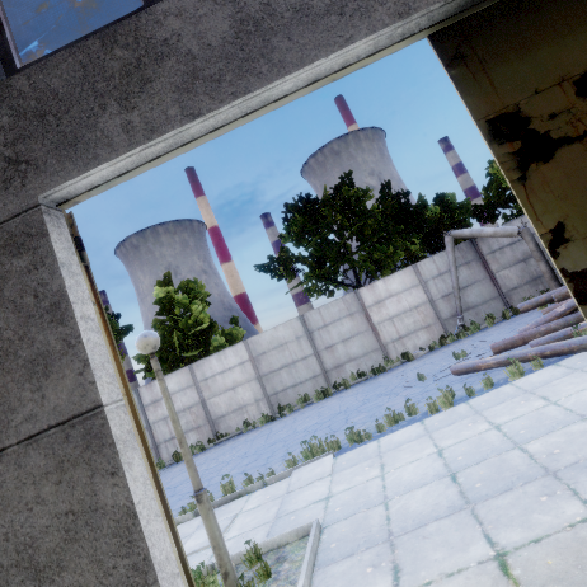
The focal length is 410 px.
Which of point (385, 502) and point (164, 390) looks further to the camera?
point (385, 502)

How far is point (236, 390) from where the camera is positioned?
19657 millimetres

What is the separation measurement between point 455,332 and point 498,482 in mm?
13327

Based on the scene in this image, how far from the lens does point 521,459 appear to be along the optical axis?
17.6 feet

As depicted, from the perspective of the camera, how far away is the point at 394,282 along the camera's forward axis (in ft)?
61.6

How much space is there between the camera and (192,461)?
17.9 ft

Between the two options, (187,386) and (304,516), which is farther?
(187,386)

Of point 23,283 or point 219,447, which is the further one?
point 219,447

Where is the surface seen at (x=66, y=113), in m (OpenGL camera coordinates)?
(-1.49, 1.19, -2.65)

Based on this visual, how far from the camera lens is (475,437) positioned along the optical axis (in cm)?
667

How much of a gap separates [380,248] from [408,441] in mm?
14433

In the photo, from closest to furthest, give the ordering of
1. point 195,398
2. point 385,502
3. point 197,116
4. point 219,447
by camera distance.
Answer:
point 197,116
point 385,502
point 219,447
point 195,398

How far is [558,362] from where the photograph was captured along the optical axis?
837cm

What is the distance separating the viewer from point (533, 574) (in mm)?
3497

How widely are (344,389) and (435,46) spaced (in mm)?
16438

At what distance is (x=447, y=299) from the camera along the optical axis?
1823cm

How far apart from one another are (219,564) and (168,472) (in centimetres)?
1343

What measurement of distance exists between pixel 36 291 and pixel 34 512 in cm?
126

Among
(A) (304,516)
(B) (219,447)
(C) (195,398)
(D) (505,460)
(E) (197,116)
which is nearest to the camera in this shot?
(E) (197,116)

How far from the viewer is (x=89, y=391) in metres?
2.51

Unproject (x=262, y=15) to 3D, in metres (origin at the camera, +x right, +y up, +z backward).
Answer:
(-0.20, 1.78, -2.46)

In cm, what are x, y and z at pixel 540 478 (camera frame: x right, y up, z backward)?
(285, -210, -475)

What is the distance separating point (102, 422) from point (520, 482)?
469 centimetres
